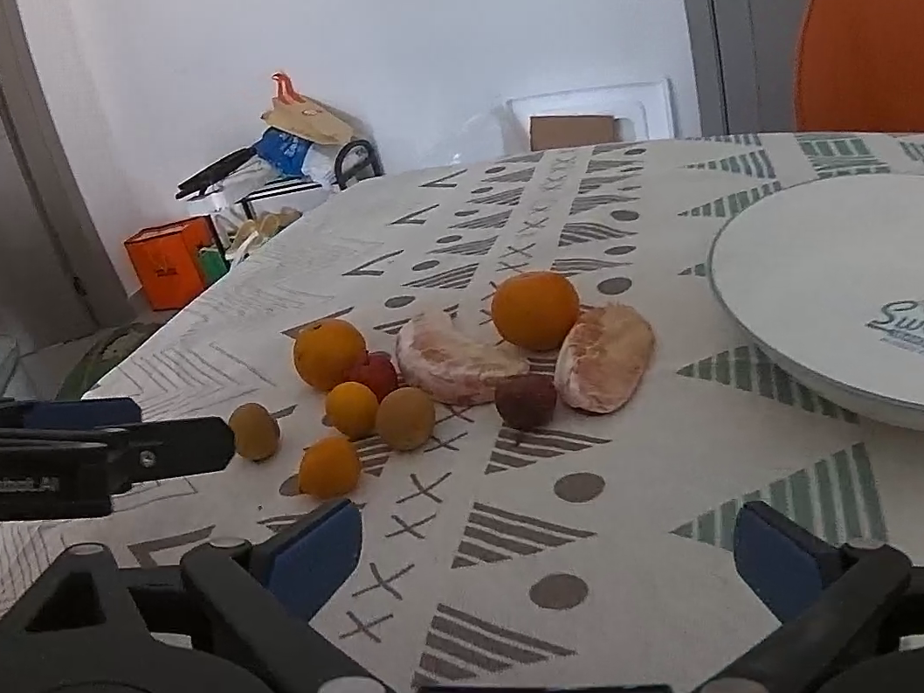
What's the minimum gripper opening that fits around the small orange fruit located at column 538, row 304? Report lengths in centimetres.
4.2 centimetres.
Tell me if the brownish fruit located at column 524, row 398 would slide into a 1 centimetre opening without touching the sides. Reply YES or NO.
NO.
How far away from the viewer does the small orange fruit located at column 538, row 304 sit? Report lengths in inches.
11.8 inches.
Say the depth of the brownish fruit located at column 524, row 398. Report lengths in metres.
0.261 metres.
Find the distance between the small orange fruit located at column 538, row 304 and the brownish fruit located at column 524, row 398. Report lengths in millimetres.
55 millimetres.
